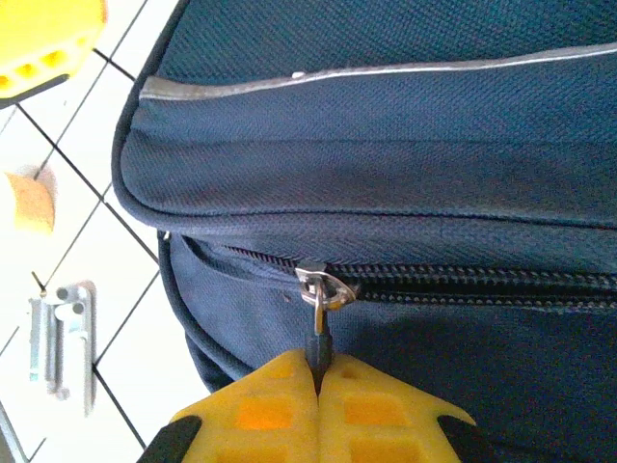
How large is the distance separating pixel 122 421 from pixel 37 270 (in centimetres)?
17.2

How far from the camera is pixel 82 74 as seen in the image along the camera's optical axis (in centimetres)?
37.9

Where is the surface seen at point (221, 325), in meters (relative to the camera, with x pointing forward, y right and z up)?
(0.126, -0.029, -0.030)

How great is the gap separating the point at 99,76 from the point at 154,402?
12.02 inches

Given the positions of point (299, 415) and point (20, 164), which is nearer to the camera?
point (299, 415)

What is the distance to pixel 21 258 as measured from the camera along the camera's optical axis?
1.102 feet

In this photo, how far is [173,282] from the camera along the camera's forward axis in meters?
0.140

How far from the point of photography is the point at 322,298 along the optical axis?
0.083 metres

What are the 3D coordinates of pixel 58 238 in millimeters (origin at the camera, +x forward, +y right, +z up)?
(346, -229, -3)

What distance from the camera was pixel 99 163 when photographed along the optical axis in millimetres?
342

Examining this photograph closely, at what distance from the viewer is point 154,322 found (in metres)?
0.281

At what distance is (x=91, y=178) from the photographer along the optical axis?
34.3 centimetres

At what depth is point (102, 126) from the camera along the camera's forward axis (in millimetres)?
350

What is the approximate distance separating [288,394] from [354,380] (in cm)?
1.4

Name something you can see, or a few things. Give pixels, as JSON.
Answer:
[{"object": "metal slider", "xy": [318, 282]}]

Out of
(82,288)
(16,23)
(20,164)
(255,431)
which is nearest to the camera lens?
(255,431)

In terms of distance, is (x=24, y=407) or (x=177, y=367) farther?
(x=24, y=407)
